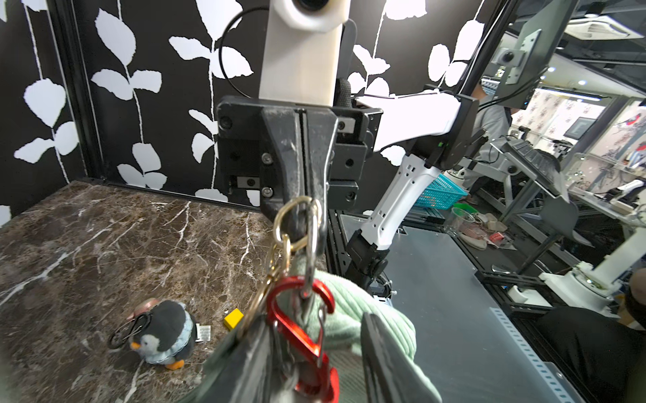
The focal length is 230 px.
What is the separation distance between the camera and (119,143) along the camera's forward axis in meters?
0.677

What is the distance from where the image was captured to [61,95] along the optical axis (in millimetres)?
558

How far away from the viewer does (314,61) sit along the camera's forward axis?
131 mm

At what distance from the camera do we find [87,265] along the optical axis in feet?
1.479

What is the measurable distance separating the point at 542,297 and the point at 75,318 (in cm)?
124.6

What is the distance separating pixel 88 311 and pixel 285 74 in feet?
1.705

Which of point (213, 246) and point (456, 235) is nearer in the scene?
point (213, 246)

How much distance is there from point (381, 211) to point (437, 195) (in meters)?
0.714

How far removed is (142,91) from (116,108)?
3.66 inches

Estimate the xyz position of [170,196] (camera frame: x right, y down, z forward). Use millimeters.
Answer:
(-447, 3, 687)

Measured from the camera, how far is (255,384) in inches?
2.69

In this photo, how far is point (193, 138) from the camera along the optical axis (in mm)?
690

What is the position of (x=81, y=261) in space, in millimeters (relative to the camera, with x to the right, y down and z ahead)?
(-474, 125, 454)

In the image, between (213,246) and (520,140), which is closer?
(213,246)

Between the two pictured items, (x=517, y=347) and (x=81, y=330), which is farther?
(x=517, y=347)

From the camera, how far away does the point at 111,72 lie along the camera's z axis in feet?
1.926

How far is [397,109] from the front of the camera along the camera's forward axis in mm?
304
